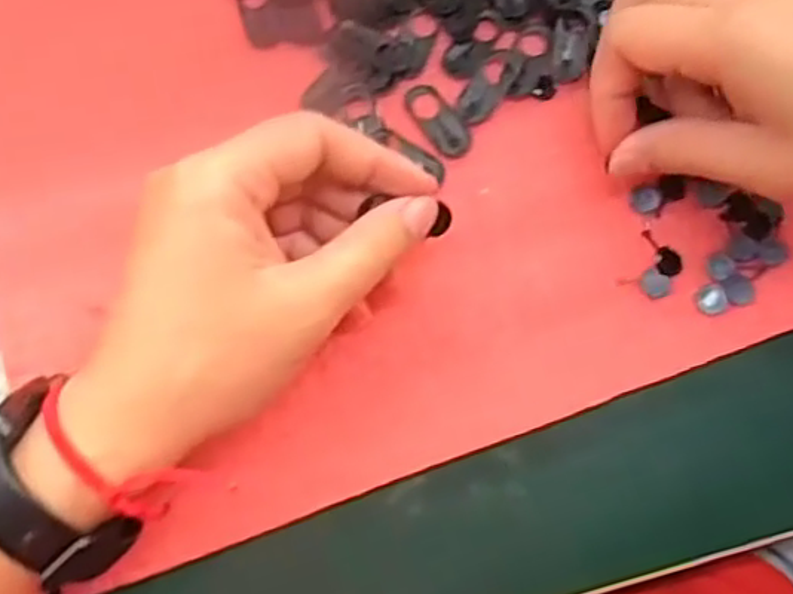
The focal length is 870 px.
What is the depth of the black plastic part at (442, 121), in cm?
32.9
